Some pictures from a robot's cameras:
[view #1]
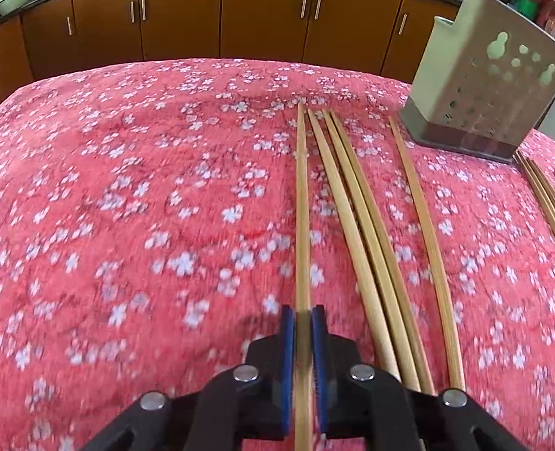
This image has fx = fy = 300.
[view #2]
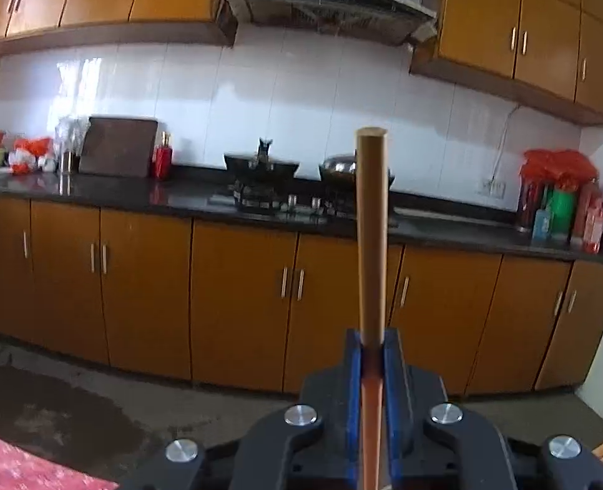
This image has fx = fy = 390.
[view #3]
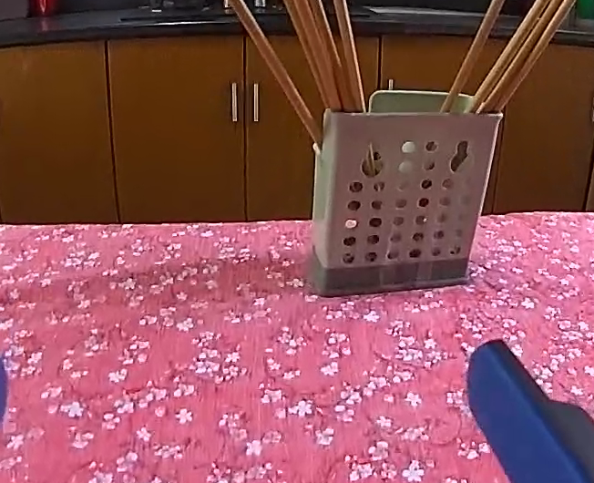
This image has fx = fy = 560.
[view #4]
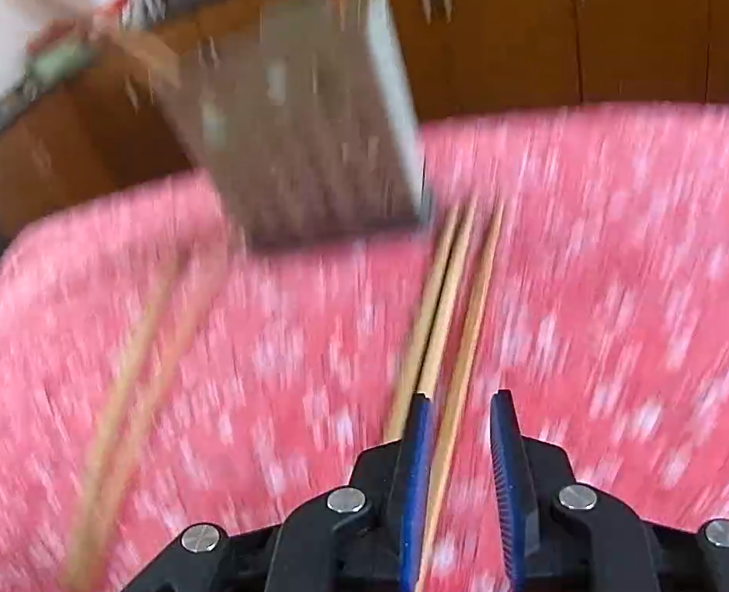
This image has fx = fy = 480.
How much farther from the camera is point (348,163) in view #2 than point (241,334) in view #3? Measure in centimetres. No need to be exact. 112 centimetres
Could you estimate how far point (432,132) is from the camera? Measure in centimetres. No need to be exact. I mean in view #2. ~181 centimetres
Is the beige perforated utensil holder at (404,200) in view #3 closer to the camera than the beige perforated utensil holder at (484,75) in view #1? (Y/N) N
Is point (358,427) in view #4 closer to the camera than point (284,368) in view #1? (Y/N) N
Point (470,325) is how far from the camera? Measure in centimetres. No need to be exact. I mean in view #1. ~13 centimetres
